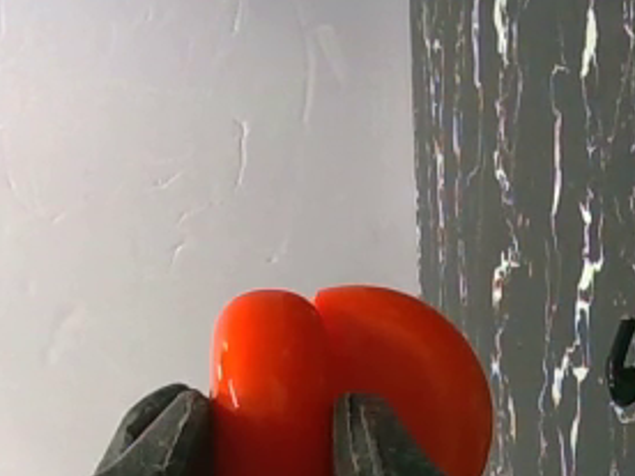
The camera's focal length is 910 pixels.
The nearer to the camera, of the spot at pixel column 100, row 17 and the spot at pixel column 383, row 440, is the spot at pixel column 383, row 440.
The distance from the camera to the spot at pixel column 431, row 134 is 68.3 cm.
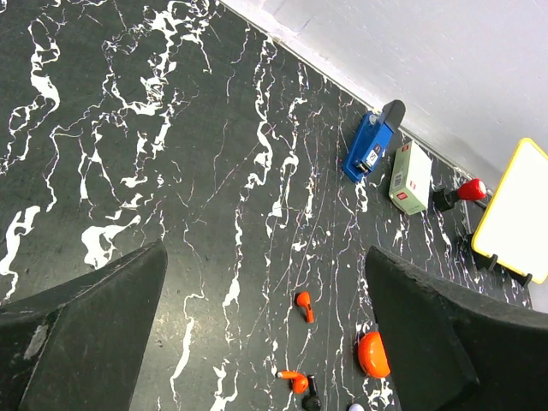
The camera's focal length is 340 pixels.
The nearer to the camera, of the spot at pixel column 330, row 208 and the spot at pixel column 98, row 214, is the spot at pixel column 98, row 214.
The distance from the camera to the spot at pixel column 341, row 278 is 40.7 cm.
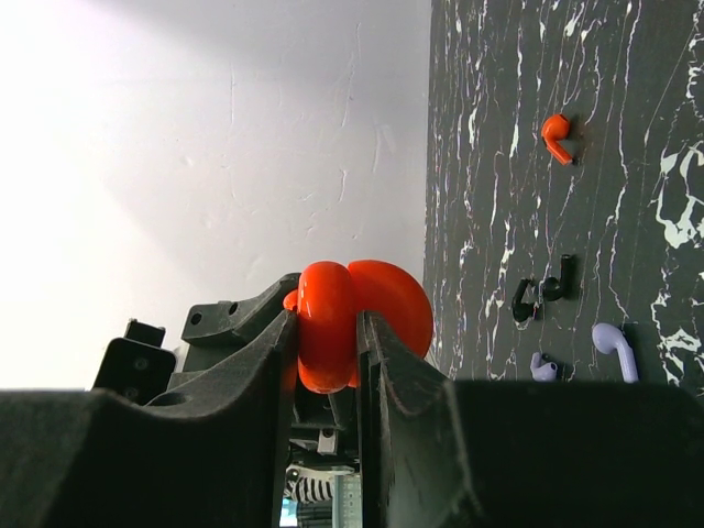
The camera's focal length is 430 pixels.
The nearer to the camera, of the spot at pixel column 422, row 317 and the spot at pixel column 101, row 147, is the spot at pixel column 422, row 317.
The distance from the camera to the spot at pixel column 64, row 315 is 83.4 cm.
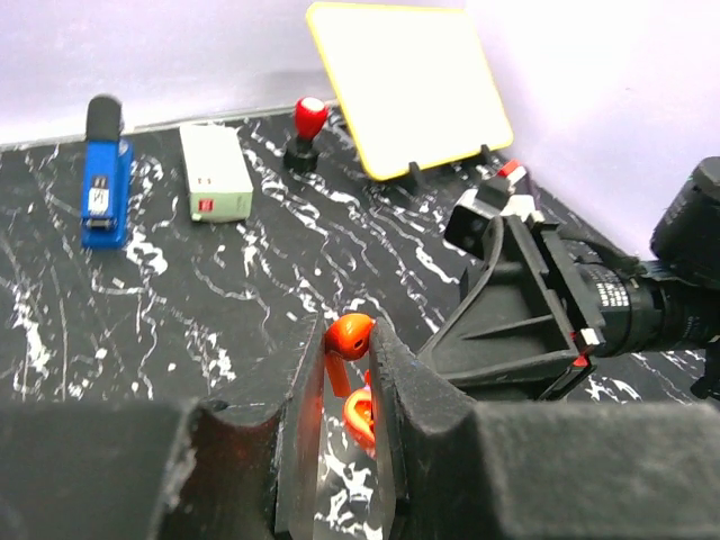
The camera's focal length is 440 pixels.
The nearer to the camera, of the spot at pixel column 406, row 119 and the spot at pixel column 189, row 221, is the spot at pixel column 189, row 221.
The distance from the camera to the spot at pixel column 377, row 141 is 50.3 cm.
